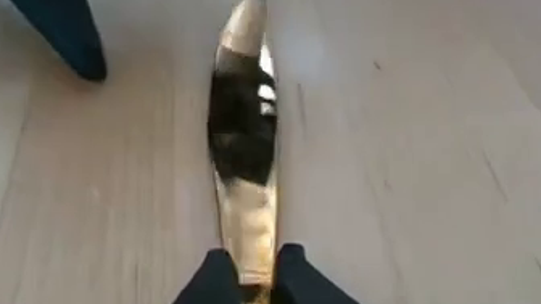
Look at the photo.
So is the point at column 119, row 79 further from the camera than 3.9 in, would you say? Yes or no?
Yes
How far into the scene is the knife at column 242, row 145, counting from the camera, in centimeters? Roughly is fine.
Approx. 12 cm
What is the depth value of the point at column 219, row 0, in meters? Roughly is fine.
Approx. 0.17 m
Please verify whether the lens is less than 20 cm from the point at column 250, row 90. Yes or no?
Yes
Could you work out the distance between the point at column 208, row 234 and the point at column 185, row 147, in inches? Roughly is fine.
Approx. 1 in
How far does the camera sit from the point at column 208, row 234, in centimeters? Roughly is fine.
Approx. 12 cm
